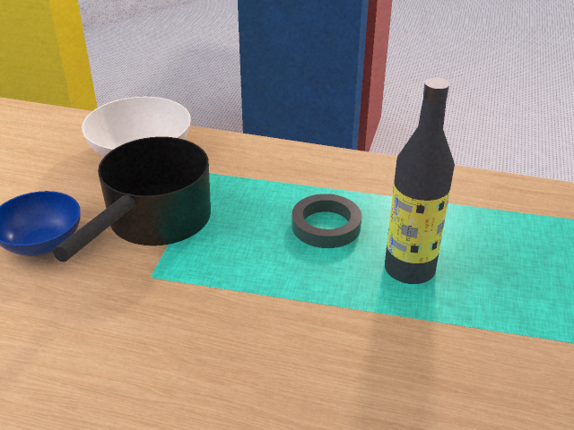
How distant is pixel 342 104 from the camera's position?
2454mm

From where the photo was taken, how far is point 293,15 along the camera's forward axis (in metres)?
2.308

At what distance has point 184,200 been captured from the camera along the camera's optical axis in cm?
104.4

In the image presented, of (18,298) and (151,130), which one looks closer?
(18,298)

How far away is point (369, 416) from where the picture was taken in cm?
82.8

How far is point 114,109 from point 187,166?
0.244 metres

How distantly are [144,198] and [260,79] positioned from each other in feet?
5.054

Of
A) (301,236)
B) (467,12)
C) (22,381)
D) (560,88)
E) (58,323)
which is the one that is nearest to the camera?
(22,381)

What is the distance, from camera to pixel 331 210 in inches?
44.97

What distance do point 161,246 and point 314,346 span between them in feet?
1.001

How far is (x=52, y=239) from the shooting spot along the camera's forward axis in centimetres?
101.3

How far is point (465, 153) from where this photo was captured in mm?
2998

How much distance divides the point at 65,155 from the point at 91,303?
0.406 m

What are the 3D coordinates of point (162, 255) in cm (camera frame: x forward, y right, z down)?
(105.7, -18.8, 6.2)

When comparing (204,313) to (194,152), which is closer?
(204,313)

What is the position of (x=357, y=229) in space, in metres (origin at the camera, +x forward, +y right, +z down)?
(1.082, 0.109, 0.023)

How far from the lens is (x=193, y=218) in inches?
42.42
